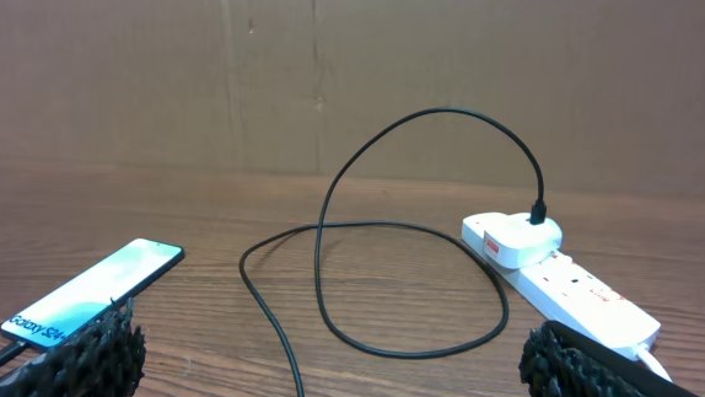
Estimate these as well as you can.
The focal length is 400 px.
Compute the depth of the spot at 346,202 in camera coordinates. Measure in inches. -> 22.3 in.
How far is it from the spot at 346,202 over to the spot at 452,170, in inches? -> 6.9 in.
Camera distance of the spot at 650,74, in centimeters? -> 51.9 cm.
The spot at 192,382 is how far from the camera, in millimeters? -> 299 mm.
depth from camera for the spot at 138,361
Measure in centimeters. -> 9.2 cm.
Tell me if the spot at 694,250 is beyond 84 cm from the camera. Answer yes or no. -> No.
